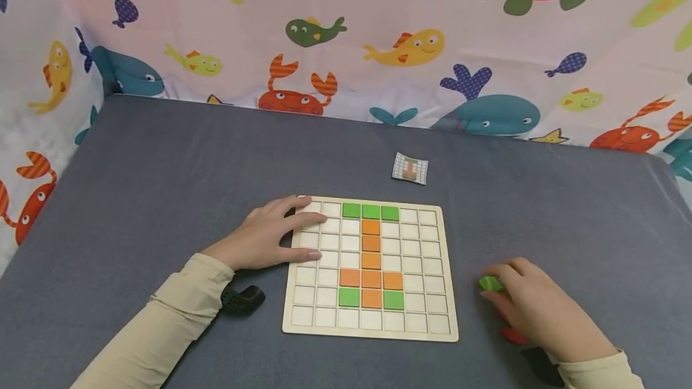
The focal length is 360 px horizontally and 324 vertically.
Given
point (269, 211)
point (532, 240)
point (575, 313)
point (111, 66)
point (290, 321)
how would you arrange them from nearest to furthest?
point (575, 313)
point (290, 321)
point (269, 211)
point (532, 240)
point (111, 66)

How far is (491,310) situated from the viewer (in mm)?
460

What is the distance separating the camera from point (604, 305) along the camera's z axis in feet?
1.626

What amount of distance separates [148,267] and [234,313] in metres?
0.139

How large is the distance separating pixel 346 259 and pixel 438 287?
13.1 cm

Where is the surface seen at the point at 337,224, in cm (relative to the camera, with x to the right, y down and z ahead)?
(-1.3, 4.9, 52.2)

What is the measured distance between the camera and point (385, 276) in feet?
1.581

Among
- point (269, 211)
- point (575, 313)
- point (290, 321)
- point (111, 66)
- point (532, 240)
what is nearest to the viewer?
point (575, 313)

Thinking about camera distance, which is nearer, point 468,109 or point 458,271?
point 458,271

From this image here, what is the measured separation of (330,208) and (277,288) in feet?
0.500

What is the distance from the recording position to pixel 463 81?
1.956 feet

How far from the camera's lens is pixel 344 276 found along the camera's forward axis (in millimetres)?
474

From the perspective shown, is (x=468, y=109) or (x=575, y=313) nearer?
(x=575, y=313)

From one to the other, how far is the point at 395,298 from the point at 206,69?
48.2cm

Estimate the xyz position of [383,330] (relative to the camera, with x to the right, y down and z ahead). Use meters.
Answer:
(0.048, 0.188, 0.439)

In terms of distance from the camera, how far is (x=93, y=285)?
1.434 feet

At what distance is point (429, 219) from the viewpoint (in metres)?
0.546

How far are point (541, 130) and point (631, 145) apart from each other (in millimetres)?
184

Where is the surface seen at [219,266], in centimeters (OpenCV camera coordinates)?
(-14.0, 8.8, 39.2)

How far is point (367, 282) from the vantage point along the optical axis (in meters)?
0.472

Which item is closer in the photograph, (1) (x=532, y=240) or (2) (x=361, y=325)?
(2) (x=361, y=325)

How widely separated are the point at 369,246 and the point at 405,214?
0.084 m

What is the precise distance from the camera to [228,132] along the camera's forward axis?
62.0cm
